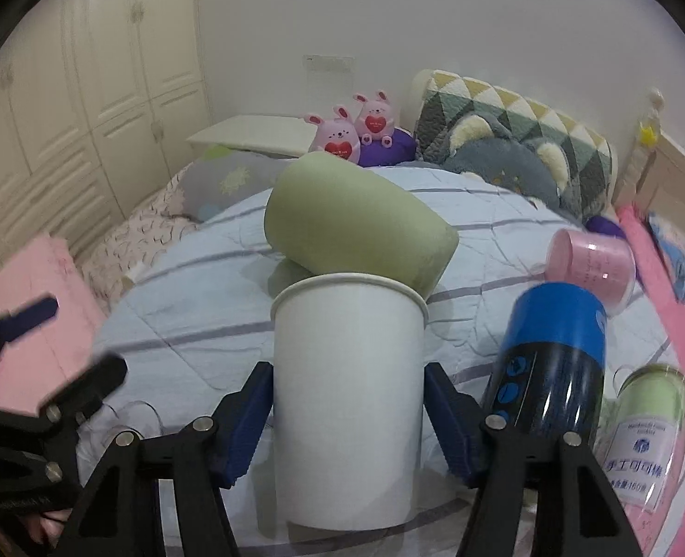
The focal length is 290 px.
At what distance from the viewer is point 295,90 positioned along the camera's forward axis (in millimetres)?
1157

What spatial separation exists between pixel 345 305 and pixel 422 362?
39 millimetres

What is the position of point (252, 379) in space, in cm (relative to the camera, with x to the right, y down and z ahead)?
(-3.3, 3.7, 9.7)

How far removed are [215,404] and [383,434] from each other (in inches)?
3.89

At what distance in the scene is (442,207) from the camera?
0.856ft

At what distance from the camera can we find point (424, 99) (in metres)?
0.765

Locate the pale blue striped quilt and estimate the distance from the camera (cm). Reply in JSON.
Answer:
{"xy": [195, 313], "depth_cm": 17.4}

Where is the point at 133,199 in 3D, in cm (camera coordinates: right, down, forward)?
(-122.6, -48.6, 130.4)

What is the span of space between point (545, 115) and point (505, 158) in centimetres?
29.5

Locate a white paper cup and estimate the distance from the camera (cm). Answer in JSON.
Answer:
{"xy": [347, 396], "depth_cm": 8.6}

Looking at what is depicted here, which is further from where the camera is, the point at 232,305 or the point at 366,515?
the point at 232,305

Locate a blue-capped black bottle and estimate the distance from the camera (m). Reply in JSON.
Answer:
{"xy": [551, 363], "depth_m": 0.095}

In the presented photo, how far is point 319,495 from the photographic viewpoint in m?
0.072

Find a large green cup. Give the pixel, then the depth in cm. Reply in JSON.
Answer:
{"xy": [357, 229], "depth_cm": 14.9}

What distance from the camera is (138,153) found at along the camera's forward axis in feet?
3.960

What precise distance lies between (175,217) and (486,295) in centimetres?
114.6

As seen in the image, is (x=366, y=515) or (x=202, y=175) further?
(x=202, y=175)

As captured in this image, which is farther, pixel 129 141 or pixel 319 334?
pixel 129 141

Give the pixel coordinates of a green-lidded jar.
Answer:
(649, 428)

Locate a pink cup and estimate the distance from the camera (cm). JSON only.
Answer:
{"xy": [592, 266], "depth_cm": 15.1}

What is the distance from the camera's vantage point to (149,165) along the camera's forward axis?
4.319 feet

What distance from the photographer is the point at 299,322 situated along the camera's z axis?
10.1cm

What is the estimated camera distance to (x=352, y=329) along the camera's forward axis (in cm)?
9.5
